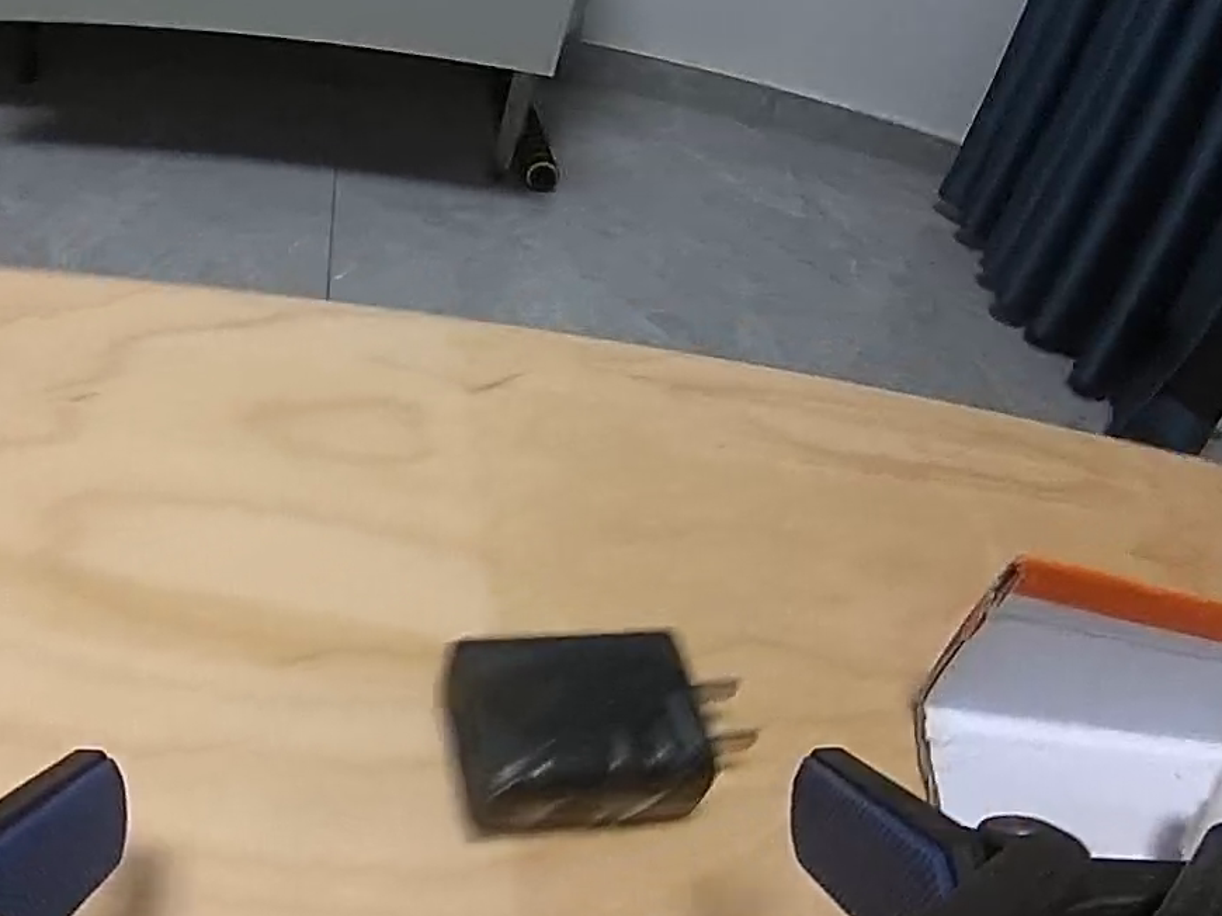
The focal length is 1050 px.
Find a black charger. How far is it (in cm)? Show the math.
Pixel: (580, 732)
Edges: (447, 739), (718, 726)
Apparent size = sqrt((718 - 447)^2 + (739 - 726)^2) = 271 px
Physical size: about 5.1 cm
Distance = focal length * physical size / apparent size = 1050 * 5.1 / 271 = 19.8 cm
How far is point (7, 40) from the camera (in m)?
1.25
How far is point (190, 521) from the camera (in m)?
0.23
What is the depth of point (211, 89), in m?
1.23
